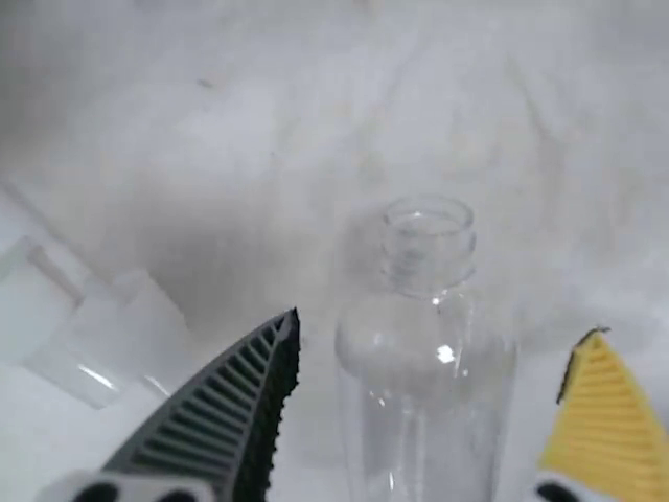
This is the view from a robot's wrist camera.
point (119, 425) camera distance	16.0 centimeters
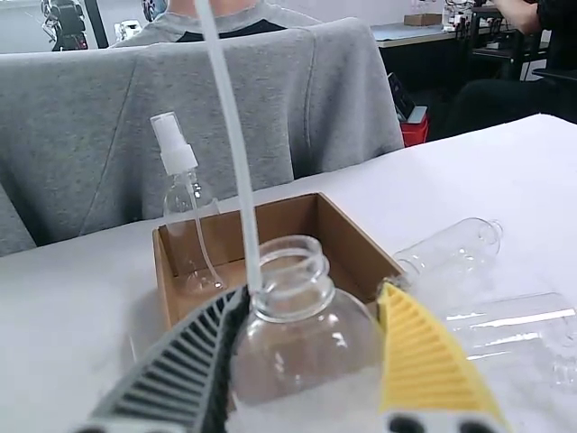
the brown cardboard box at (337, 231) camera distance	38.8 centimeters
